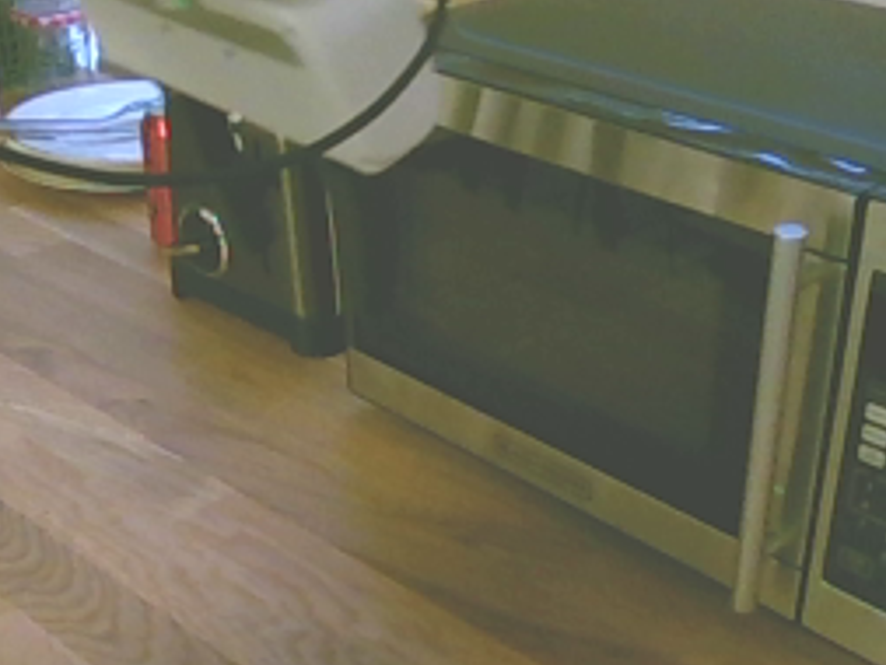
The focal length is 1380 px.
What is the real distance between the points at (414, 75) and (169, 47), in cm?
12.9
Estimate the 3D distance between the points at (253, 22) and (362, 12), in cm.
5.4
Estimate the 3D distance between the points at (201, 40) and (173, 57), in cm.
3.3
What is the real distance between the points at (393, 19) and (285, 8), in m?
0.040
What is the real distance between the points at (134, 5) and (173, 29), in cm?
2.6
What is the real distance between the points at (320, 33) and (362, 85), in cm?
2.4
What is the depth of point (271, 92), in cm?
52.3
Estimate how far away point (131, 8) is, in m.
0.570
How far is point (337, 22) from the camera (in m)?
0.468
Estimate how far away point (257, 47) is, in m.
0.511
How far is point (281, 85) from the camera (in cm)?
51.4
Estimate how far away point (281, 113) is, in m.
0.527
